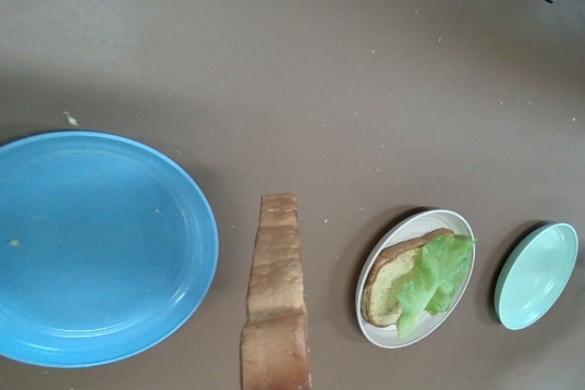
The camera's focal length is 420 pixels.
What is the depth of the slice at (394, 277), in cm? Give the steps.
Real span ~ 12.3 cm
Edges: (367, 320), (421, 236)
Apparent span = sqrt((421 - 367)**2 + (320 - 236)**2) = 100 px
Depth = focal length * real span / apparent span = 420 * 12.3 / 100 = 51.7 cm
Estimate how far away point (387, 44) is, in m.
0.409
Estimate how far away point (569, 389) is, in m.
1.058
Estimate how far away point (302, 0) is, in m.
0.352
